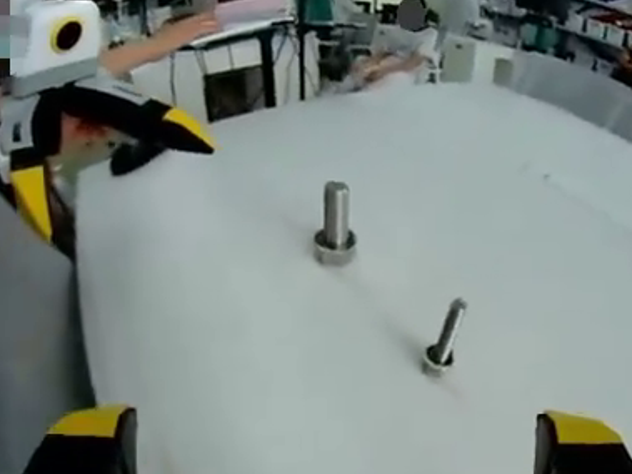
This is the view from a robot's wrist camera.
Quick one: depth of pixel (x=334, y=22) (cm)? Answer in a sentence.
I'd say 164.8 cm.
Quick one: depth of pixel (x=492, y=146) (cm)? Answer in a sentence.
I'd say 52.0 cm.
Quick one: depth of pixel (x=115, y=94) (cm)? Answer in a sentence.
I'd say 22.5 cm.
